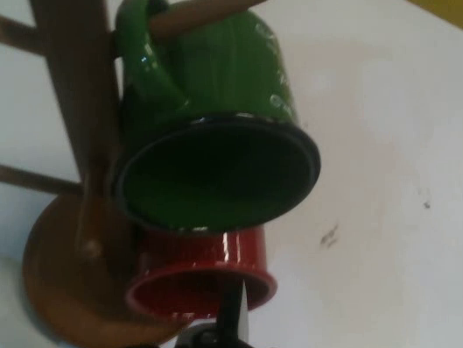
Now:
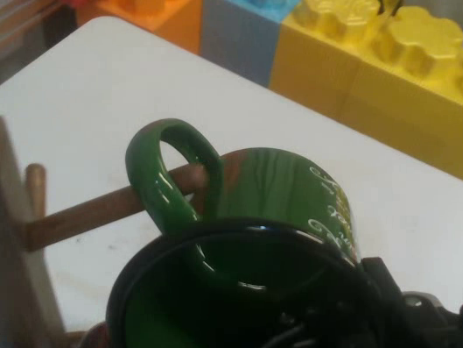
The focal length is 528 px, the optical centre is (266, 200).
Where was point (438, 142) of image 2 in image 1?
out of view
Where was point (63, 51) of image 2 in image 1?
out of view
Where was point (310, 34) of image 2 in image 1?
out of view
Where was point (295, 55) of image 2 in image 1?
out of view
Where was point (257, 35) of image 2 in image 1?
out of view
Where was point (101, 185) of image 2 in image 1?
hidden
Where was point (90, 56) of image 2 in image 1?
out of view
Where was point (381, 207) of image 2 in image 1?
[406, 69]
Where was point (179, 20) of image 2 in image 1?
out of view
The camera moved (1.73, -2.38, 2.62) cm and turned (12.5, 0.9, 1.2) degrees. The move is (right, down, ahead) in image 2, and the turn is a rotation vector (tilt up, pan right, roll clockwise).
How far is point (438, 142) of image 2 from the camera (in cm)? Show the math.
In image 1: out of view, so can't triangulate
Depth by eye: about 97.1 cm
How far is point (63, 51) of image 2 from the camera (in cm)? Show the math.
In image 1: out of view, so can't triangulate
Depth by eye: about 63.8 cm
